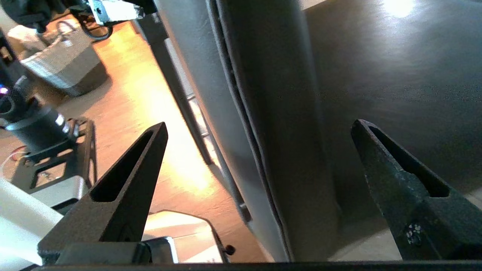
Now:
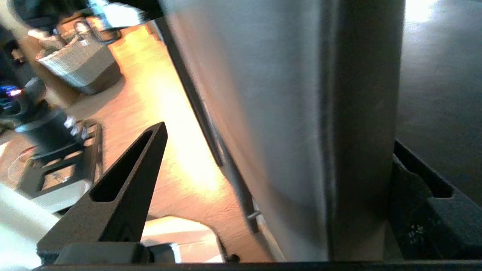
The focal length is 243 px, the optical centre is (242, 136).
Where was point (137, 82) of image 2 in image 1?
[124, 83]
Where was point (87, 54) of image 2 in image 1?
[71, 55]
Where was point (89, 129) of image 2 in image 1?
[81, 126]
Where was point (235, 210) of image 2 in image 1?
[228, 204]
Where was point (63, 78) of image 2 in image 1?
[47, 80]
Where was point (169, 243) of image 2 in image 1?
[165, 236]
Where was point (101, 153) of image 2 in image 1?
[94, 149]
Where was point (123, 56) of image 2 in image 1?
[109, 56]
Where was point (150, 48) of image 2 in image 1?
[136, 48]
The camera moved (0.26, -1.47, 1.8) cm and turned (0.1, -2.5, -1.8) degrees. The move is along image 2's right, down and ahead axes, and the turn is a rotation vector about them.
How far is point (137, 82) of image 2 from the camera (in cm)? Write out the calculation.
In image 1: (124, 83)
Lens distortion: small
With the camera's turn undone = (124, 83) rotated by (-0.1, 2.5, 1.8) degrees = (139, 81)
Shift in x = 139 − 137 = 2 px, too small to triangulate
Depth by eye ≈ 176.5 cm
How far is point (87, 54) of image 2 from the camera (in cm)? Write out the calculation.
In image 1: (71, 55)
Lens distortion: small
With the camera's turn undone = (71, 55) rotated by (-0.1, 2.5, 1.8) degrees = (89, 53)
Shift in x = 89 − 87 = 2 px, too small to triangulate
Depth by eye ≈ 167.3 cm
